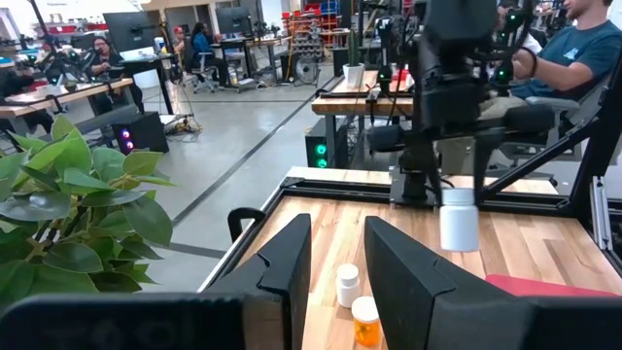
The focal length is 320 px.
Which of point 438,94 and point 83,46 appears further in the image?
point 83,46

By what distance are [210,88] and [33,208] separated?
6693 millimetres

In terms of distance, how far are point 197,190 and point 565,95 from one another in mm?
2791

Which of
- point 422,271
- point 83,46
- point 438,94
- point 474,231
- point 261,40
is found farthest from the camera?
point 261,40

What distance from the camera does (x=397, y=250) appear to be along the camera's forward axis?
3.08 inches

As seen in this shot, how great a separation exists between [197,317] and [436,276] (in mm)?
49

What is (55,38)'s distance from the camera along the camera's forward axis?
3528 millimetres

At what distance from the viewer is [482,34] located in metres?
0.28

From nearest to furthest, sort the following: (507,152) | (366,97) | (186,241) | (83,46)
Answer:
(366,97)
(507,152)
(186,241)
(83,46)

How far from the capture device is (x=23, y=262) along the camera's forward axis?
0.568 ft

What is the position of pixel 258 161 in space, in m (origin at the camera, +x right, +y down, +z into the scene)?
(-0.587, -0.170, 3.360)

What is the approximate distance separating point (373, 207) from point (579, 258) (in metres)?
0.43

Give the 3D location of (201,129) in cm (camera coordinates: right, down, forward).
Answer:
(-158.7, -68.5, 447.4)

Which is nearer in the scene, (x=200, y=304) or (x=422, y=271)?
(x=200, y=304)

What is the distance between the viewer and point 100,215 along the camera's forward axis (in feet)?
0.66

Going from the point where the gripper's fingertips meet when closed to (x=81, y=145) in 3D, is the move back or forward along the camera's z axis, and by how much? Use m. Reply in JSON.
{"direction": "forward", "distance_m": 0.092}

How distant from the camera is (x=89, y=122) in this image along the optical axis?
3232 millimetres

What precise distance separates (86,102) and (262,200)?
269.6 cm

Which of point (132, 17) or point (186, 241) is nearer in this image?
point (186, 241)

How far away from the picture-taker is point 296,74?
655.8 cm

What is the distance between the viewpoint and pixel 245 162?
11.021 ft

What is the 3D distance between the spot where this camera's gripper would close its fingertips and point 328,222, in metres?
0.69

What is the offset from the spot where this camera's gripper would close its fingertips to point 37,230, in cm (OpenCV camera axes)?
(-16.9, 1.1, 7.0)

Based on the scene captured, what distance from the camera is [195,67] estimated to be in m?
5.84

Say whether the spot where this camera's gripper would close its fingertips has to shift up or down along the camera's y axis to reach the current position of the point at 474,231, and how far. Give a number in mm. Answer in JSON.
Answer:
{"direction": "down", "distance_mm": 40}

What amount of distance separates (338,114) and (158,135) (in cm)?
264.2

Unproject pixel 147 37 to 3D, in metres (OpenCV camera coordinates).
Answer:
(-2.032, -1.720, 3.820)
